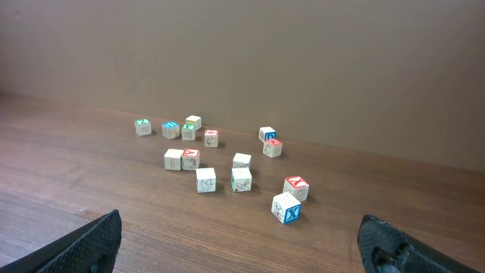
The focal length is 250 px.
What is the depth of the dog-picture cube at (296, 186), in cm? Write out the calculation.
Actual span: about 4.1 cm
Opposite edges: (285, 180), (307, 193)
Span in pixels = sqrt((307 - 285)^2 + (193 - 180)^2) = 26 px
Depth = focal length * actual span / span in pixels = 250 * 4.1 / 26 = 39.4 cm
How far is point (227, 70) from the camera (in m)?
0.608
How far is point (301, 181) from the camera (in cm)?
40.8
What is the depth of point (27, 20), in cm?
70.2
